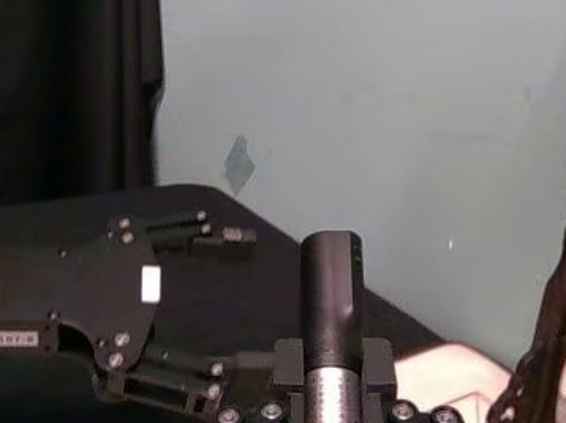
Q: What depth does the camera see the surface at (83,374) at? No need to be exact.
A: 16 in
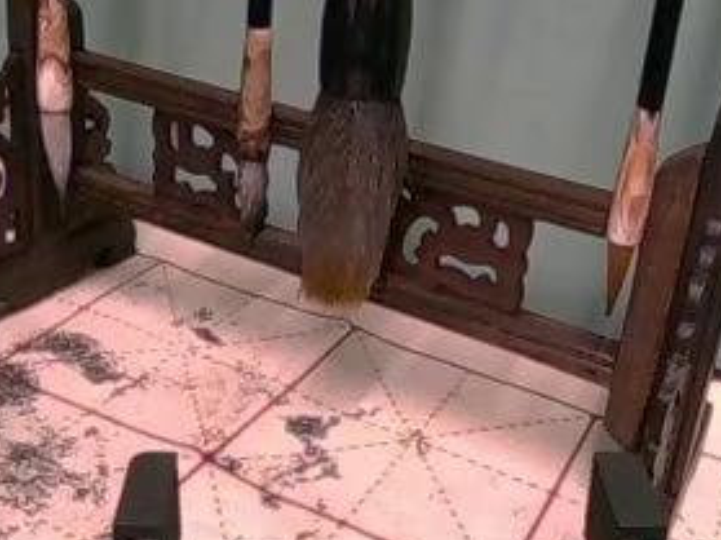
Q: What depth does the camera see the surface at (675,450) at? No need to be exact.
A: 11 in
